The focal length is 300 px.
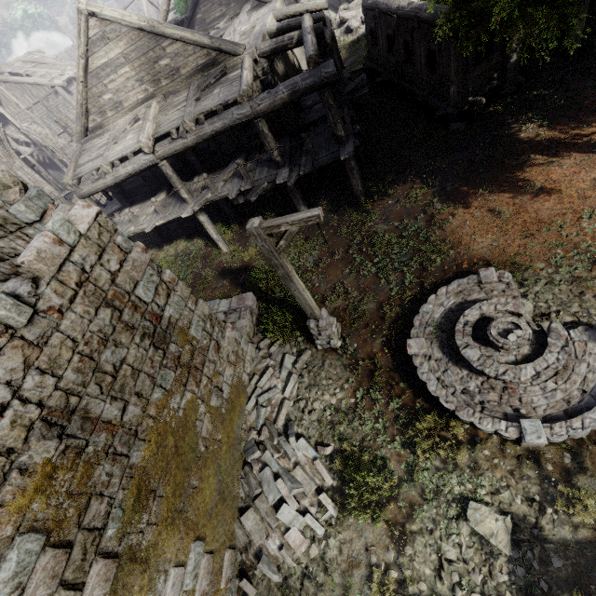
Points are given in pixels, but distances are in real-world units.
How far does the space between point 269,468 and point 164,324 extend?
4.49 meters

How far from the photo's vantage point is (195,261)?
15250 mm

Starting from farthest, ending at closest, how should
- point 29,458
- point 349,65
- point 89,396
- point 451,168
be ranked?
point 349,65 > point 451,168 > point 89,396 > point 29,458

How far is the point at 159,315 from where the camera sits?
6.39 metres

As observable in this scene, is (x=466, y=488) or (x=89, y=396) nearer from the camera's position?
(x=89, y=396)

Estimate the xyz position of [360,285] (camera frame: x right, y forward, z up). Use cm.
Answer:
(210, 995, 42)

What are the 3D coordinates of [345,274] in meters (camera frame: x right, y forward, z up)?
(1.69, 10.52, 0.84)

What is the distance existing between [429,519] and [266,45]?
47.8 ft

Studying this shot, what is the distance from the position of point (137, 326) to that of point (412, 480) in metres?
6.65

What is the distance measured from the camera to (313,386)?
8.74m

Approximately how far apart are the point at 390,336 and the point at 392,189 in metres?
6.23

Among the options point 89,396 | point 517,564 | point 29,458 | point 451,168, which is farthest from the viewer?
point 451,168

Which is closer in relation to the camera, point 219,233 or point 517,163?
point 517,163

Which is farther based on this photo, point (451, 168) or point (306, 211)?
point (451, 168)

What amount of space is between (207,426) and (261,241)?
178 inches

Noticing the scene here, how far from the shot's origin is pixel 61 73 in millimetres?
29750

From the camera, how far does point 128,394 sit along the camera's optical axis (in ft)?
17.6

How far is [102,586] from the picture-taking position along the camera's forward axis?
172 inches

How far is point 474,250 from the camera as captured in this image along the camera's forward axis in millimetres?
8836

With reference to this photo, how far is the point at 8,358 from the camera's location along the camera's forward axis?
12.9 ft

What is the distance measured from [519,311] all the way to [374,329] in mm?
3514

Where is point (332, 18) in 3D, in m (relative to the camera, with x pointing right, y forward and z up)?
(2.66, 22.67, 21.29)

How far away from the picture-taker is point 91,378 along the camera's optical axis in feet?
15.9
